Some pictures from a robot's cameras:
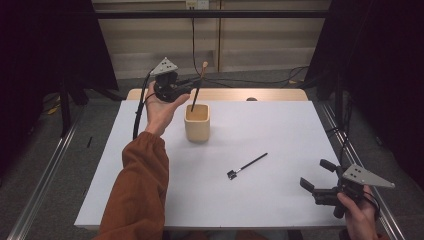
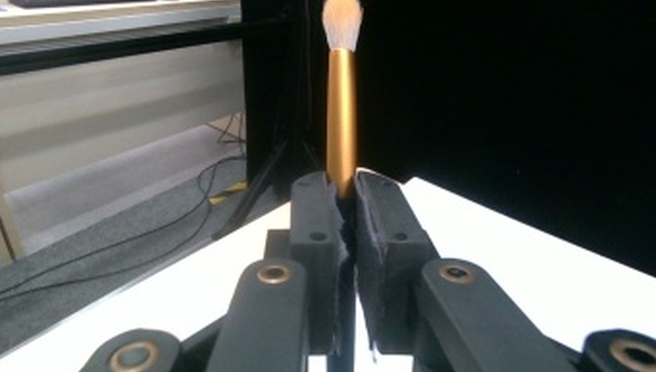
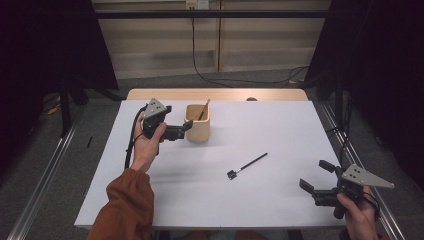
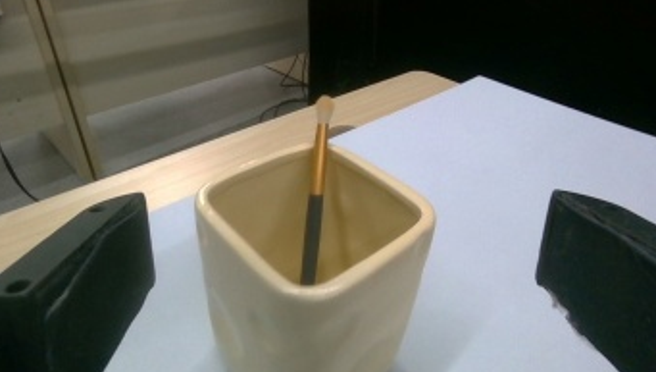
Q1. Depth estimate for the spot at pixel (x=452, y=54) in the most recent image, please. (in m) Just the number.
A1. 1.23

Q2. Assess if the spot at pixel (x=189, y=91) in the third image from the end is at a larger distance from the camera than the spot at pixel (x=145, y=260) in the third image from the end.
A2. yes

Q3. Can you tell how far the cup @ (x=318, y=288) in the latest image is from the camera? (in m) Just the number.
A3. 0.14

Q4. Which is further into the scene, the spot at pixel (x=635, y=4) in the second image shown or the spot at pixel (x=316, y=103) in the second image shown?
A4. spot at pixel (x=316, y=103) in the second image shown

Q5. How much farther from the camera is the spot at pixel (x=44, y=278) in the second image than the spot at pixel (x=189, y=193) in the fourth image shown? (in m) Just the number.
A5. 0.85

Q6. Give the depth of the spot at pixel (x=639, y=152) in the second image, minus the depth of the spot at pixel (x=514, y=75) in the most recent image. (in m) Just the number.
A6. -0.18

